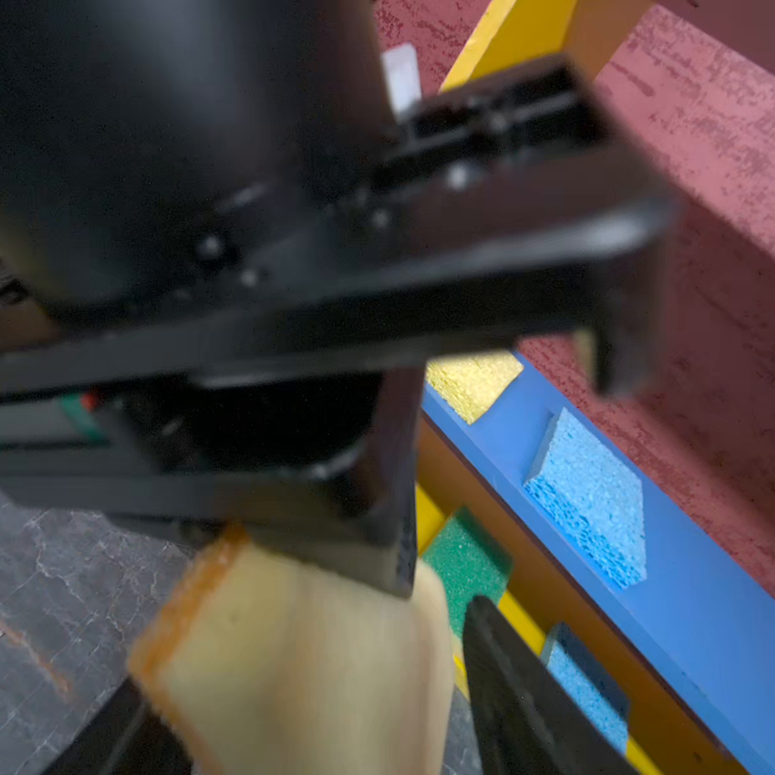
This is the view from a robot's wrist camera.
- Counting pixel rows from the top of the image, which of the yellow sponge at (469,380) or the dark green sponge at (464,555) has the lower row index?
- the yellow sponge
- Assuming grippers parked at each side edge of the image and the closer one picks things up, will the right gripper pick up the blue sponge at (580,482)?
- yes
